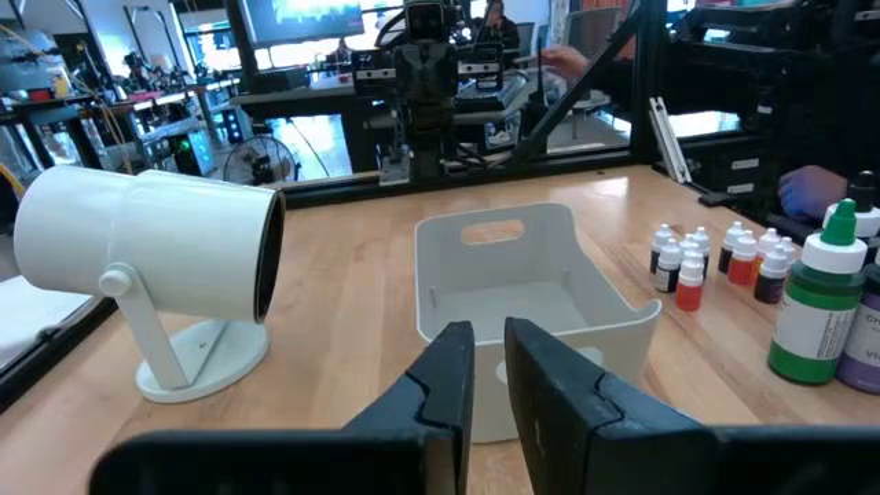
**Question:** Panning which way, left or right, would be sensible if you want the green cap at (839, 235) centred in the shot?
(1) right
(2) left
**Answer:** 1

**Question:** Suppose the picture is rotated 180 degrees. Which side of the gripper would the green-tipped bottle at (827, 279) then be on, right or left?
(1) left
(2) right
**Answer:** 1

